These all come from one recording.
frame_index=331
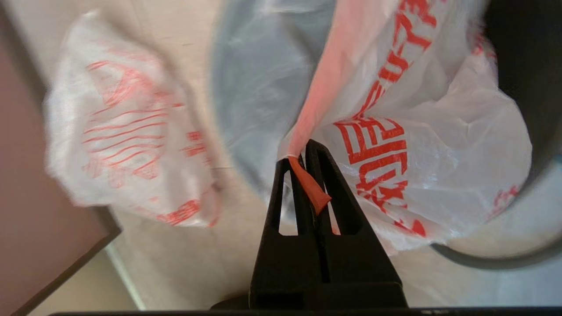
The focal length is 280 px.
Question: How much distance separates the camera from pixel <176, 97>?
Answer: 501 mm from the camera.

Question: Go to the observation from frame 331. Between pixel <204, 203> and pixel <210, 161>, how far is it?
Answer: 89 mm or so.

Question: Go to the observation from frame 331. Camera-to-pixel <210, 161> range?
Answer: Depth: 575 mm.

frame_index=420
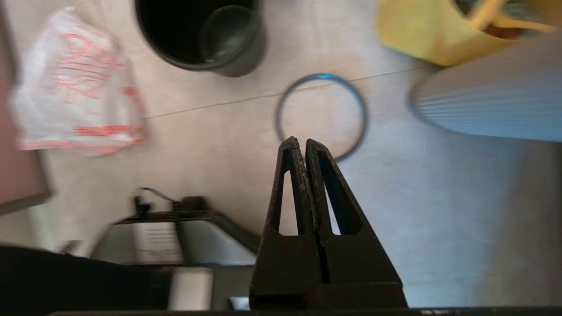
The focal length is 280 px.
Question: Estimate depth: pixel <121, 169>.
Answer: Around 866 mm.

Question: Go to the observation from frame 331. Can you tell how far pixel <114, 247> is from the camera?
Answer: 811 mm.

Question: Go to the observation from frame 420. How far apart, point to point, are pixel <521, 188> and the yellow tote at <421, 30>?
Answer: Somewhere around 514 mm.

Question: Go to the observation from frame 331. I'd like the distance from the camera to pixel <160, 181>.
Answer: Estimated at 465 mm.

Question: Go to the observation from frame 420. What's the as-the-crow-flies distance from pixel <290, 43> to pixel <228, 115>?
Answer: The distance is about 262 mm.

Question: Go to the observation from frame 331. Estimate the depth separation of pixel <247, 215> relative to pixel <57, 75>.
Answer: My estimate is 172 mm.

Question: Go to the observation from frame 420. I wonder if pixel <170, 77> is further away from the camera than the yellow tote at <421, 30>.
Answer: Yep

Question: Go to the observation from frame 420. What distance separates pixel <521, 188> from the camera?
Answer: Estimated at 735 mm.

